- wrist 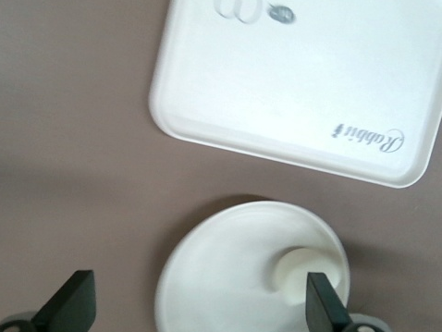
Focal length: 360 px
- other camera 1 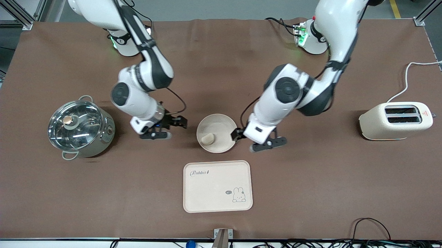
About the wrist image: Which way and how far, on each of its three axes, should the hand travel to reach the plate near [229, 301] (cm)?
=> Right by 1.7cm, down by 10.4cm, forward by 19.5cm.
